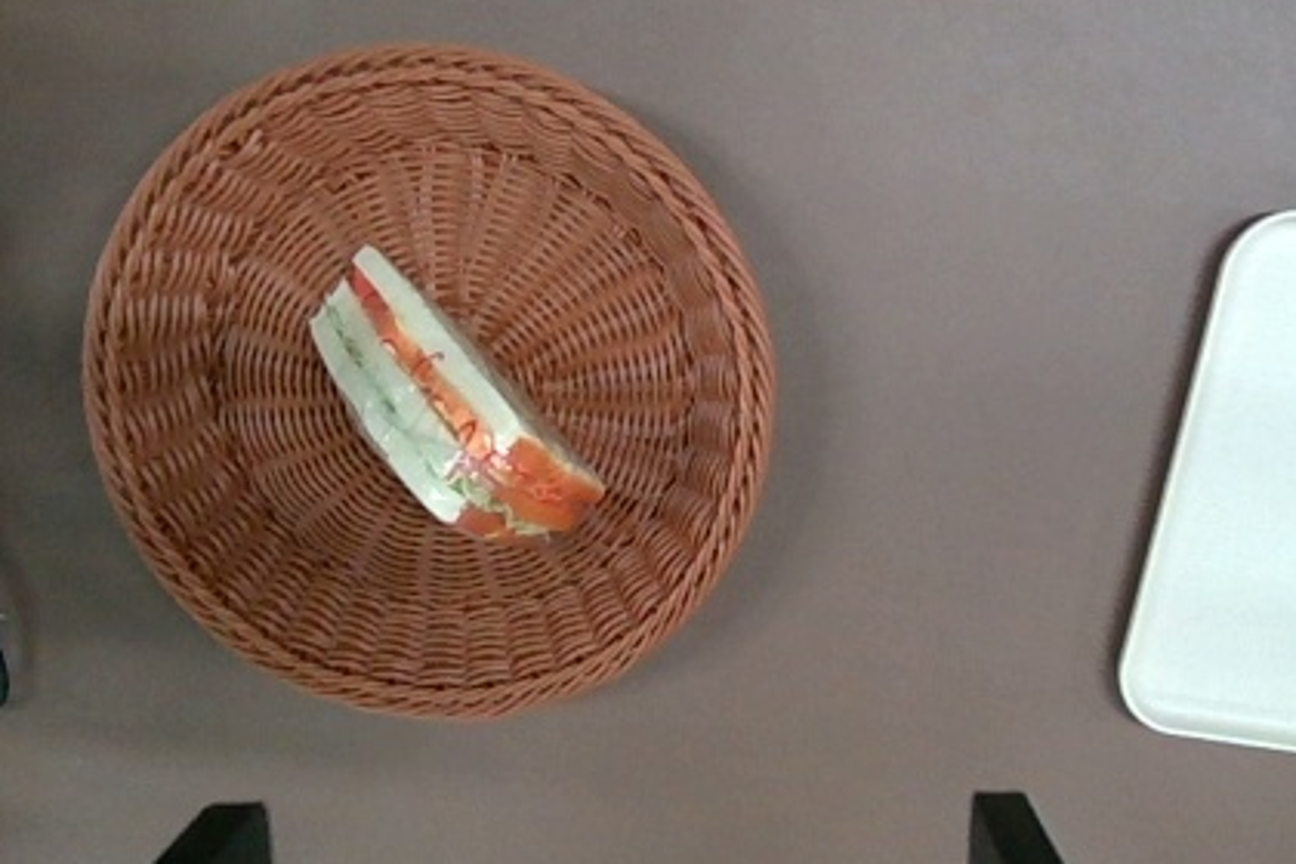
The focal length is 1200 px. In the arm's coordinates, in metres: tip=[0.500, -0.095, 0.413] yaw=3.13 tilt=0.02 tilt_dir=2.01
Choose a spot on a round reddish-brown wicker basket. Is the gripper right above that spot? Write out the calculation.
Round reddish-brown wicker basket: pixel (516, 199)
Spot straight below the gripper: (734, 382)
Gap right in the picture ≈ -0.096 m
Gap up in the picture ≈ 0.079 m
Picture right, in the arm's axes = (cos(yaw), sin(yaw)) = (cos(3.13), sin(3.13)) = (-1.000, 0.012)
Picture up, in the arm's axes = (-sin(yaw), cos(yaw)) = (-0.012, -1.000)
Move = gap right · picture right + gap up · picture up = -0.096 · (-1.000, 0.012) + 0.079 · (-0.012, -1.000) = (0.095, -0.080) m
New position = tip + move = (0.500, -0.095) + (0.095, -0.080) = (0.595, -0.175) m
Length of the move = √(0.095² + (-0.080)²) = 0.124 m
Lined up (within 0.02 m)? 0.124 ≥ 0.02, so no
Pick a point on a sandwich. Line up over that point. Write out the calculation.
Sandwich: pixel (464, 439)
Spot straight below the gripper: (734, 382)
Gap right in the picture ≈ -0.100 m
Gap up in the picture ≈ -0.008 m
Picture right, in the arm's axes = (cos(yaw), sin(yaw)) = (cos(3.13), sin(3.13)) = (-1.000, 0.012)
Picture up, in the arm's axes = (-sin(yaw), cos(yaw)) = (-0.012, -1.000)
Move = gap right · picture right + gap up · picture up = -0.100 · (-1.000, 0.012) + (-0.008) · (-0.012, -1.000) = (0.100, 0.007) m
New position = tip + move = (0.500, -0.095) + (0.100, 0.007) = (0.600, -0.088) m
Length of the move = √(0.100² + 0.007²) = 0.100 m
Lined up already (within 0.02 m)? 0.100 ≥ 0.02, so no
